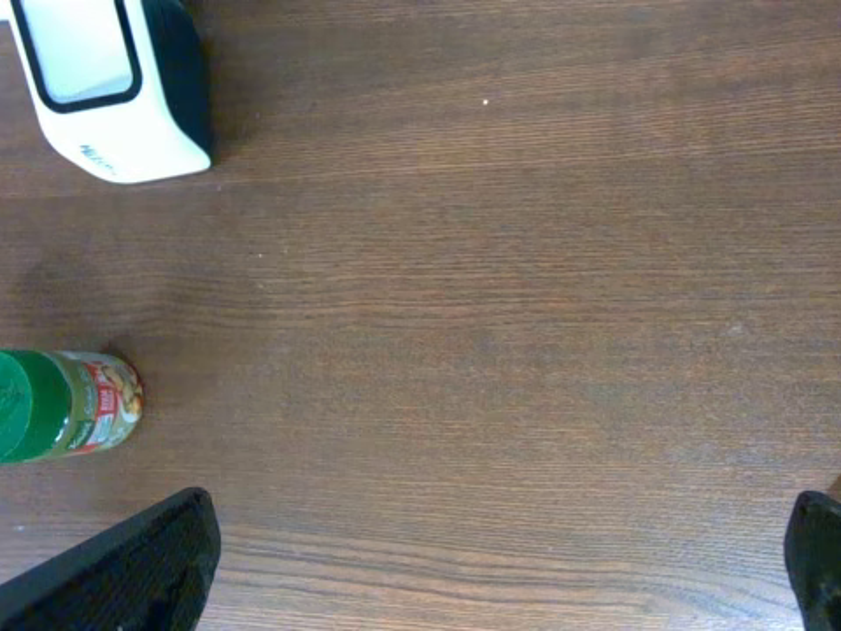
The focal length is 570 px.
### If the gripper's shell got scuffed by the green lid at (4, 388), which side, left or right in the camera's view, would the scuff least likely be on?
right

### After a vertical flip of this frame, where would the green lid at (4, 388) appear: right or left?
left

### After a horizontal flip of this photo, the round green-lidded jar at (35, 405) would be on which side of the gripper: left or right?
right

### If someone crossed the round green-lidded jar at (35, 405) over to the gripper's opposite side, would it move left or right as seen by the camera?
right

